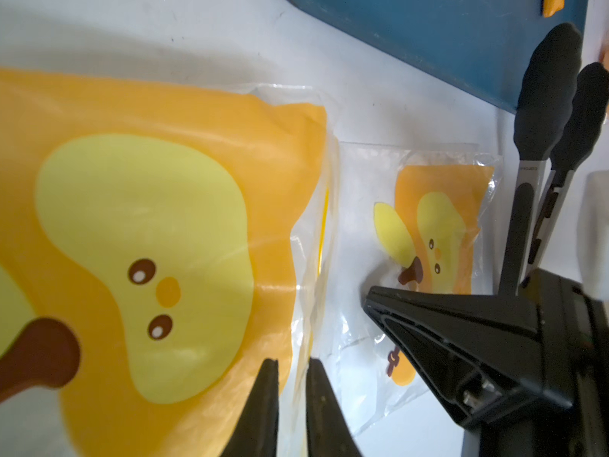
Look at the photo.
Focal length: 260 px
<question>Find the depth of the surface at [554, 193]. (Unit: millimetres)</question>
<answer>About 253 millimetres.</answer>
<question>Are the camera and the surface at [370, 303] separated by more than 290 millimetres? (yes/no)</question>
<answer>no</answer>
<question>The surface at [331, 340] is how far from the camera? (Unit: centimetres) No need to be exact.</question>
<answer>About 15 centimetres.</answer>
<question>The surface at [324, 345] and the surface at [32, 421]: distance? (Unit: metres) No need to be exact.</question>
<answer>They're about 0.12 metres apart.</answer>
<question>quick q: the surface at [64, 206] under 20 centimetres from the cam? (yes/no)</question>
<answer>yes</answer>
